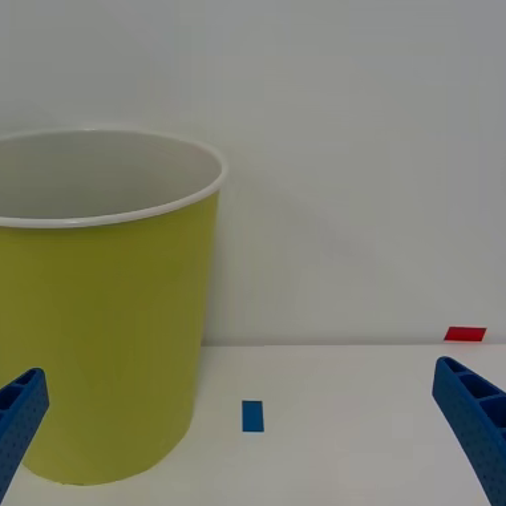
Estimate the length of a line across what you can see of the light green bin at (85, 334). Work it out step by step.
True span: about 28.5 cm
Edge pixels: (75, 130), (75, 485)
Span in pixels = 485 - 130 = 355 px
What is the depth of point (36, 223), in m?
0.275
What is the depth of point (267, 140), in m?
0.465
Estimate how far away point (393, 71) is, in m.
0.443
